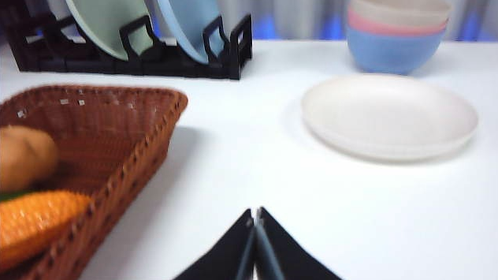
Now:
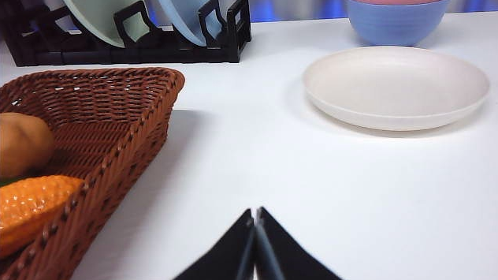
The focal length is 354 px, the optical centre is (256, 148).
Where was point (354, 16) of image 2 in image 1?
[353, 42]
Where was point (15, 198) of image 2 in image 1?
[22, 214]
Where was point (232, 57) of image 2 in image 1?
[232, 74]
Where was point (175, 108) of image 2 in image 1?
[176, 126]
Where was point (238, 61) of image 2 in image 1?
[238, 78]
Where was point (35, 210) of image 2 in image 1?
[40, 225]
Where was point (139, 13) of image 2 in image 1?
[144, 26]
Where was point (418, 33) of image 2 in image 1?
[412, 62]
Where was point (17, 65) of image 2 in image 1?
[20, 70]
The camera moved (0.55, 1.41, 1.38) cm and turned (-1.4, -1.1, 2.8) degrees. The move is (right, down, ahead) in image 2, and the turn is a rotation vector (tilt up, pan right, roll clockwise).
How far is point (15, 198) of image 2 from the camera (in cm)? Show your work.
Same point in image 1: (22, 214)
Lens distortion: small
Without the rotation = (22, 214) rotated by (1.4, 1.1, -2.8) degrees = (36, 215)
Disparity in x = 36 - 15 = 21 px
Pixels from centre = 36 - 256 = -220 px
Depth = (focal length * move right - pixels from centre * move ahead) / disparity = (354 * 0.55 - (-220) * 1.38) / 21 = (194.7 - (-303.6)) / 21 = 498.3 / 21 = 23.7 cm
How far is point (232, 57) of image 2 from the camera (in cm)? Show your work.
Same point in image 1: (232, 74)
Lens distortion: small
Without the rotation = (232, 74) rotated by (1.4, 1.1, -2.8) degrees = (235, 66)
Disparity in y = 66 - 57 = 9 px, too small to triangulate
Depth: about 59.3 cm
